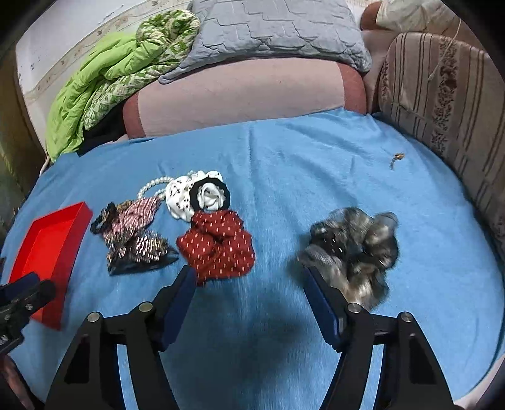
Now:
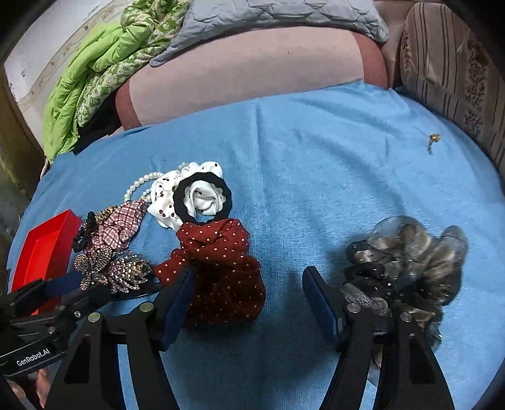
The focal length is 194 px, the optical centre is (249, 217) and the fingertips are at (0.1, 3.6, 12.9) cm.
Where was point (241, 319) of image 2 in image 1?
[238, 272]
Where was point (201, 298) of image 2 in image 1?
[210, 259]
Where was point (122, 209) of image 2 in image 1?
[141, 202]
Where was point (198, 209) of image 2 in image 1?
[204, 205]
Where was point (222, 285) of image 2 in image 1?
[226, 249]
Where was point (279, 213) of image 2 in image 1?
[264, 210]
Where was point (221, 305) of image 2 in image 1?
[225, 261]
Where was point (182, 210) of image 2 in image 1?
[195, 203]
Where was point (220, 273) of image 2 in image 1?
[224, 242]
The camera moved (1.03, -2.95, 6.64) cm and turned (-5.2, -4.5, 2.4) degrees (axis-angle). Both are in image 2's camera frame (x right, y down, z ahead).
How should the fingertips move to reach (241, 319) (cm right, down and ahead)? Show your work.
Same point in image 1: (238, 272)
Lens distortion: too large to triangulate
Depth by eye ≈ 11.2 cm
Right of the camera ≈ -0.5 cm
Down from the camera ≈ 6.5 cm
From the fingertips = (right, down, depth) - fingertips = (-0.5, 6.5, 11.2) - (0.1, 3.6, 12.9) = (-0.6, 2.9, -1.7) cm
Between the fingers? no
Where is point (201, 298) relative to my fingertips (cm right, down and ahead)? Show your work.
Same point in image 1: (210, 259)
Lens distortion: too large to triangulate
Depth by eye ≈ 11.6 cm
Right of the camera ≈ -3.1 cm
Down from the camera ≈ 5.3 cm
From the fingertips = (right, down, depth) - fingertips = (-3.1, 5.3, 11.6) - (0.1, 3.6, 12.9) = (-3.2, 1.7, -1.3) cm
Between the fingers? maybe
